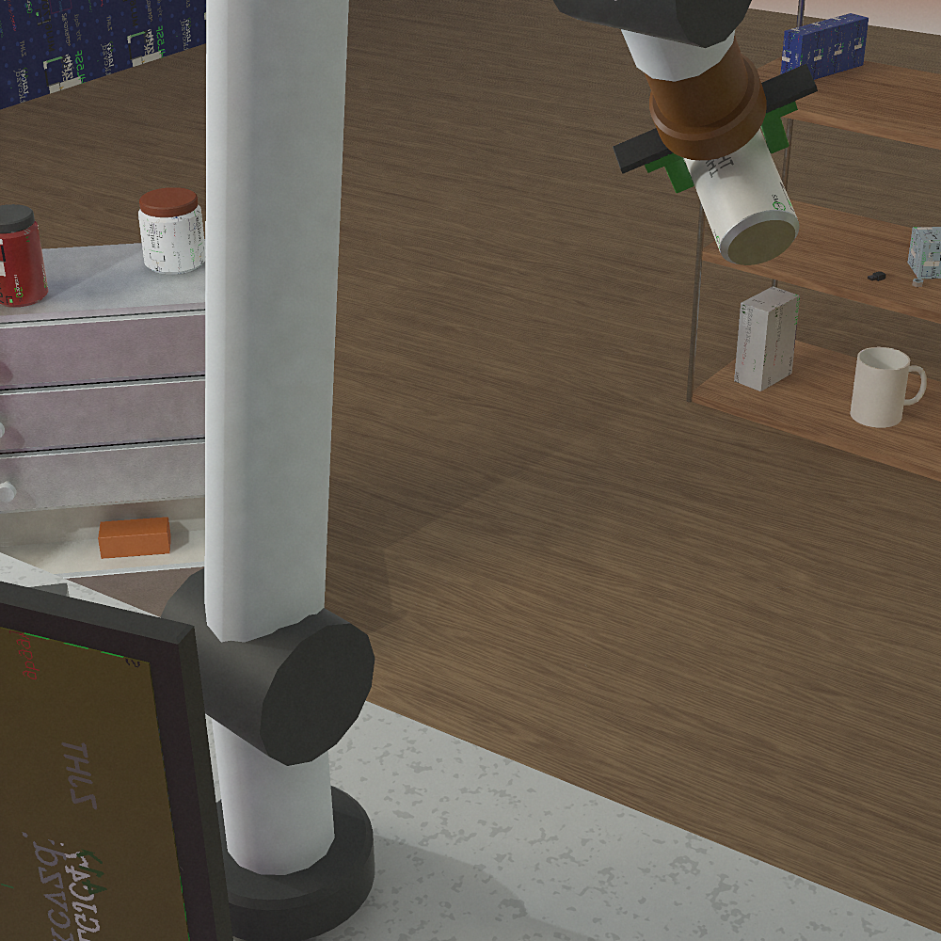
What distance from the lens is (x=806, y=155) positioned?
4.015 meters

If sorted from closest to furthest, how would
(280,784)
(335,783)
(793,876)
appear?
1. (280,784)
2. (793,876)
3. (335,783)

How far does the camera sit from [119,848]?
1.418 ft

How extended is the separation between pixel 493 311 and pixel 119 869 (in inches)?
111.77

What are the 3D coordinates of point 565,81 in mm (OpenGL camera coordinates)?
(274, 1128, -4571)

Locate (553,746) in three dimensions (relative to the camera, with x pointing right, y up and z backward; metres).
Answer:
(0.110, -0.365, -2.085)

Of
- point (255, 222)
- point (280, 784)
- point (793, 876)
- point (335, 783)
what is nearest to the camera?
point (255, 222)

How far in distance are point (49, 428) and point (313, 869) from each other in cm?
136.7

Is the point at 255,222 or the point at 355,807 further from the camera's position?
the point at 355,807

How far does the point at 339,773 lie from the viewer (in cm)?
103.1

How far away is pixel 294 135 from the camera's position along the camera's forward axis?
71.2 centimetres

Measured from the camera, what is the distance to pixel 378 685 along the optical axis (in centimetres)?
219.9

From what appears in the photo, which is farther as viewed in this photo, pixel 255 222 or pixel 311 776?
pixel 311 776

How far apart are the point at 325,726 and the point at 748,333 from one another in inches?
83.71

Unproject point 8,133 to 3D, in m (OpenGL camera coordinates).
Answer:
(-1.238, 0.905, -4.230)

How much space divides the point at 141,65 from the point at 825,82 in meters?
2.699

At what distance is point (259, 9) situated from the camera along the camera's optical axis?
2.251 feet

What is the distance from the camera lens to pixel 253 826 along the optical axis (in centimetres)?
88.9

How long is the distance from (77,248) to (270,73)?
64.79 inches

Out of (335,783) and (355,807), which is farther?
(335,783)

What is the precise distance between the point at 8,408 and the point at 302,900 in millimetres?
1388

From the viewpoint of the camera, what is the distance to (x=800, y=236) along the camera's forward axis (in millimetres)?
2797

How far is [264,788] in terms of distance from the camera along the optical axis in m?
0.873
